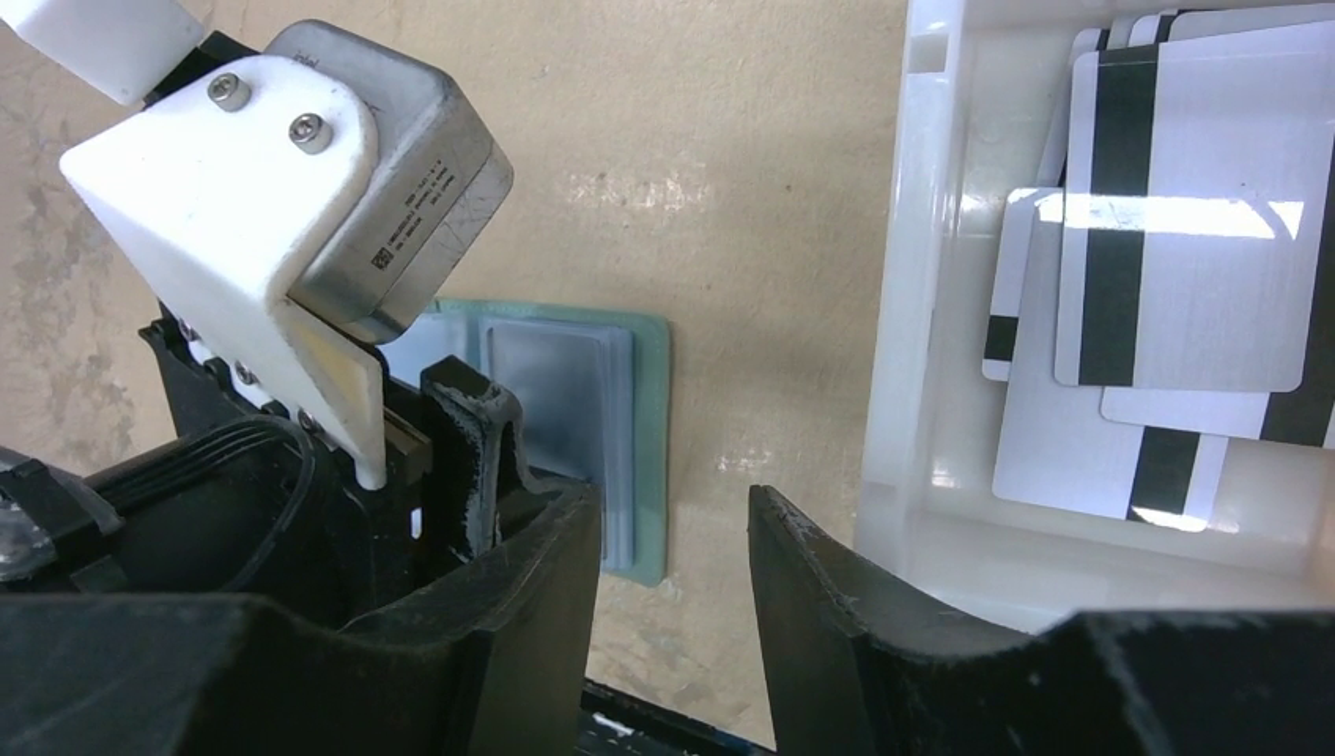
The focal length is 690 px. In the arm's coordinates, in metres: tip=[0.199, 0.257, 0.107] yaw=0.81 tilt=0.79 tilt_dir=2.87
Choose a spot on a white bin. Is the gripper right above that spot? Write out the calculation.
White bin: at (1022, 563)
Going straight down, the gripper lands at: (791, 431)
Gap right in the picture: about 0.072 m
Gap up in the picture: about -0.029 m
Picture right, in the arm's axes = (cos(yaw), sin(yaw)) = (cos(0.81), sin(0.81)) = (0.689, 0.724)
Picture up, in the arm's axes = (-sin(yaw), cos(yaw)) = (-0.724, 0.689)
Move = gap right * picture right + gap up * picture up = 0.072 * (0.689, 0.724) + (-0.029) * (-0.724, 0.689) = (0.071, 0.032) m
Target = tip + move = (0.199, 0.257) + (0.071, 0.032) = (0.270, 0.289) m
Distance to move = sqrt(0.071^2 + 0.032^2) = 0.078 m
Lined up (within 0.02 m)? 0.078 >= 0.02, so no
